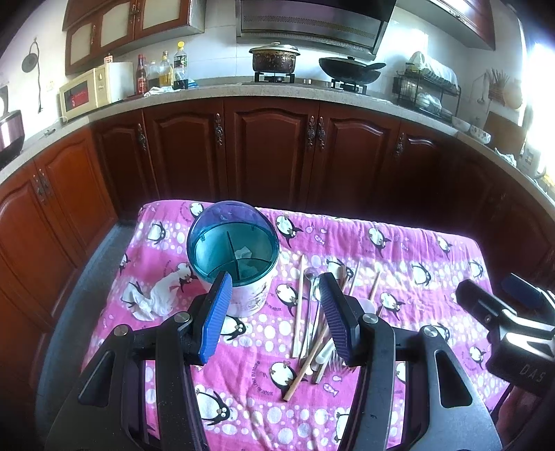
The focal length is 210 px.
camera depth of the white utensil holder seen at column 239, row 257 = 33.2 centimetres.
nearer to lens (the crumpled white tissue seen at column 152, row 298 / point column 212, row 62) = The crumpled white tissue seen at column 152, row 298.
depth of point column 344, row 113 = 78.1 centimetres.
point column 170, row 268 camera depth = 36.2 centimetres.
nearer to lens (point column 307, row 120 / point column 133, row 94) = Point column 307, row 120.
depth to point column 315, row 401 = 21.0 centimetres.
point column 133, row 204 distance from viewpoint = 107.7 centimetres.
